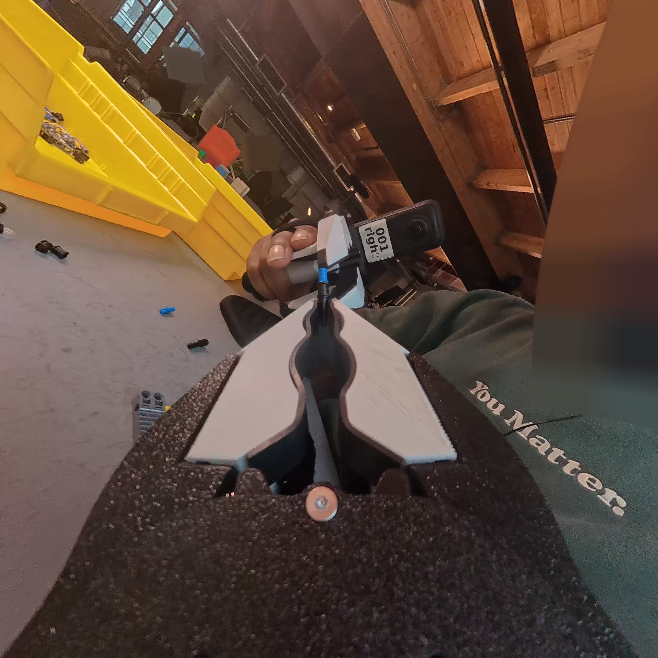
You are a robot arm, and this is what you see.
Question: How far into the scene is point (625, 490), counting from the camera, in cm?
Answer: It's 18.3 centimetres away.

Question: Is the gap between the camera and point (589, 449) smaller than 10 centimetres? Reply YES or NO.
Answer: NO

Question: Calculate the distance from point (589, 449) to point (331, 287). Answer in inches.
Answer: approx 9.0 inches

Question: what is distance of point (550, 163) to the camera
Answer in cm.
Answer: Roughly 281.0 centimetres from the viewpoint.

